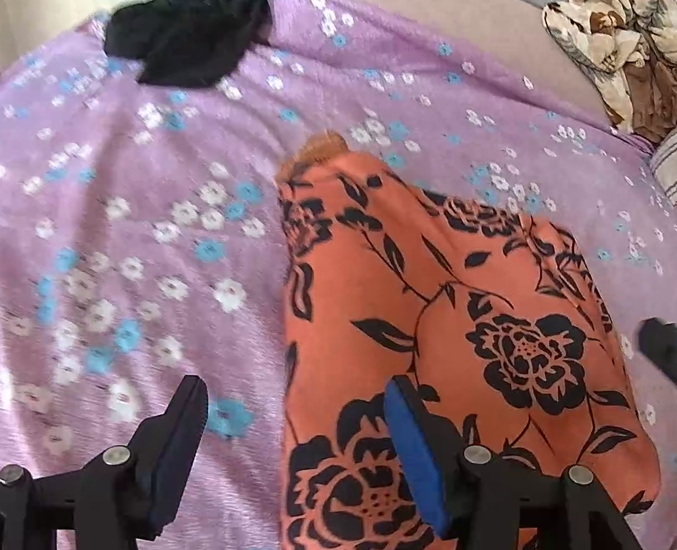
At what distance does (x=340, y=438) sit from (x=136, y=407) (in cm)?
13.8

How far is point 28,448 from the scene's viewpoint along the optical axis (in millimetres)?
156

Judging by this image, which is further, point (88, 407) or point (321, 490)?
point (88, 407)

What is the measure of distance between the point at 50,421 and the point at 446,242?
294mm

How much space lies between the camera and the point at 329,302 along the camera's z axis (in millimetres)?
193

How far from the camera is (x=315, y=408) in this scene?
157 mm

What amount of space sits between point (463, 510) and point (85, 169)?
44.9cm

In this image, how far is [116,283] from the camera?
0.842ft

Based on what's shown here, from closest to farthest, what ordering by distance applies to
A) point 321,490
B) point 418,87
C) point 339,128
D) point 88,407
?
point 321,490, point 88,407, point 339,128, point 418,87

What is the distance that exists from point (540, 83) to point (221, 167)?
2.076 feet

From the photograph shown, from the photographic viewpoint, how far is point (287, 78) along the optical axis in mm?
512

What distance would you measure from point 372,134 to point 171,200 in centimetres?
25.2

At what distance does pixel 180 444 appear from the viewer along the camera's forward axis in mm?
80

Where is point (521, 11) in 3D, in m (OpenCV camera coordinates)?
(0.398, -0.539, 0.570)

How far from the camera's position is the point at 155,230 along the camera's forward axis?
29.6 centimetres

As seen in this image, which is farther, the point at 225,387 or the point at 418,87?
the point at 418,87

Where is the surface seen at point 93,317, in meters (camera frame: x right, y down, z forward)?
(-0.178, 0.031, 0.232)

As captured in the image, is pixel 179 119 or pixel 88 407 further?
pixel 179 119

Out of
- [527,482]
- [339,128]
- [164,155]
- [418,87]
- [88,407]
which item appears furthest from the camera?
[418,87]

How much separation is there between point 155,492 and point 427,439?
64 mm

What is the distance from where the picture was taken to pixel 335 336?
17.9 cm

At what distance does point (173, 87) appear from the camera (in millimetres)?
470

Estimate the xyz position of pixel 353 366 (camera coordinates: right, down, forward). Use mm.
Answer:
(7, 41, 167)
